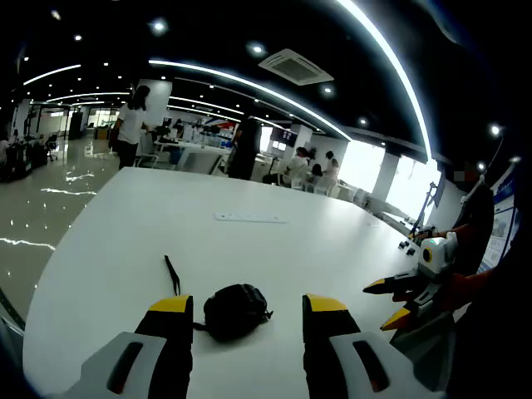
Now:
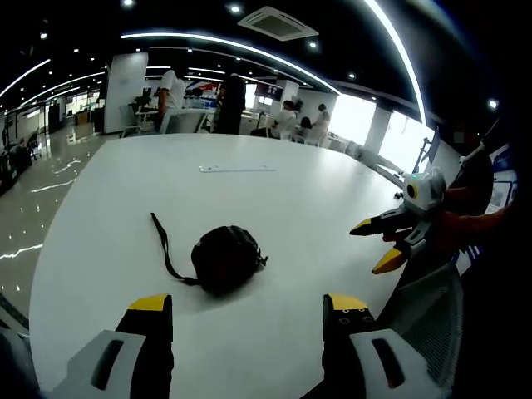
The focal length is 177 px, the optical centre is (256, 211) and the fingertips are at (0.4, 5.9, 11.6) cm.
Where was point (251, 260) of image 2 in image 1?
[259, 315]
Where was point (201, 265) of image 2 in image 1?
[212, 315]
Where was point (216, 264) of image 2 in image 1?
[228, 315]
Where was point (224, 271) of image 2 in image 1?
[234, 321]
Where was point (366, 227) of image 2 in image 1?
[378, 286]
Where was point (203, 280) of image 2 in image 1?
[211, 328]
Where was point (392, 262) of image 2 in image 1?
[400, 320]
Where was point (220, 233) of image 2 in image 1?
[234, 290]
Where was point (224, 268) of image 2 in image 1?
[235, 319]
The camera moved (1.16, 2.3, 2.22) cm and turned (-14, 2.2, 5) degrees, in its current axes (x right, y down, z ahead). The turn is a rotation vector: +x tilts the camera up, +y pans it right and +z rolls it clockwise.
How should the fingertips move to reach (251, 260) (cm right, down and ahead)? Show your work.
In image 1: (259, 315)
Lens distortion: too large to triangulate
Estimated depth ≈ 21.9 cm
Right of the camera ≈ -0.6 cm
Down from the camera ≈ 6.3 cm
Offset = (right, down, depth) - fingertips = (-0.6, 6.3, 21.9) - (0.4, 5.9, 11.6) = (-1.0, 0.4, 10.3) cm
Between the fingers? no
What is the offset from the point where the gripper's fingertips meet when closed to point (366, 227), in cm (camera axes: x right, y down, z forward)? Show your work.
In image 1: (378, 286)
Lens distortion: too large to triangulate
Estimated depth ≈ 26.8 cm
Right of the camera ≈ 19.5 cm
Down from the camera ≈ 2.9 cm
Offset = (right, down, depth) - fingertips = (19.5, 2.9, 26.8) - (0.4, 5.9, 11.6) = (19.1, -3.0, 15.2) cm
Between the fingers? no
